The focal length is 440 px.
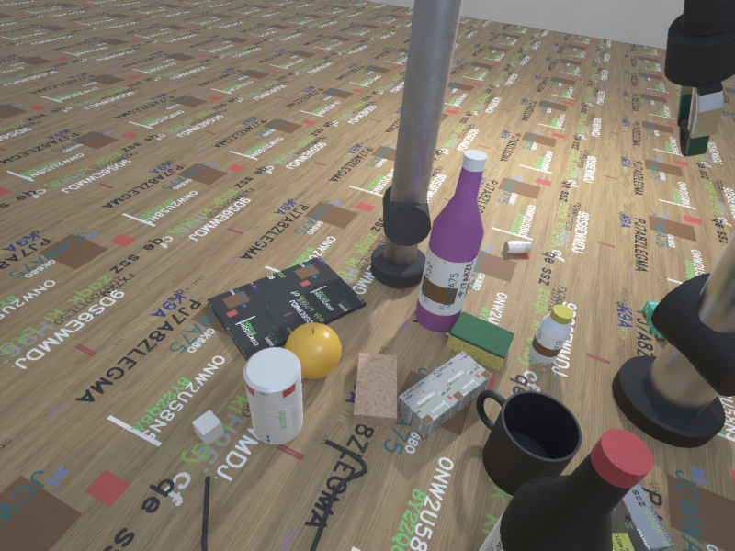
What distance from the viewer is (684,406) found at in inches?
23.57

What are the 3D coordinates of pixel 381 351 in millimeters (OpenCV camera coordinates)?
(23, 120, 707)

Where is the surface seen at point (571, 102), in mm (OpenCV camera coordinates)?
(781, -664, 1707)

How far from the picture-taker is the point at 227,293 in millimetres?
770

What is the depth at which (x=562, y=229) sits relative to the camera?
1.017 m

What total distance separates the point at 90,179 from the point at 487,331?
95.6cm

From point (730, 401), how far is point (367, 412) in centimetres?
56.0

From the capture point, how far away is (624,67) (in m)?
2.164

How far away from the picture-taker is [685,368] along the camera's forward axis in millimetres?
574

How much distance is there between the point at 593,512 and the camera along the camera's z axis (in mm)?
295

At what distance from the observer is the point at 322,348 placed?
616mm

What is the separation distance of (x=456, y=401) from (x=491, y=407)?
0.074 m

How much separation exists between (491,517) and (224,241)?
670 millimetres

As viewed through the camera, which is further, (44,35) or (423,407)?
(44,35)

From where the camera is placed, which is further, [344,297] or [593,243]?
[593,243]

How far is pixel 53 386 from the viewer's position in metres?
0.619

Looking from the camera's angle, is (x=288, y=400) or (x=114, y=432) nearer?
(x=288, y=400)

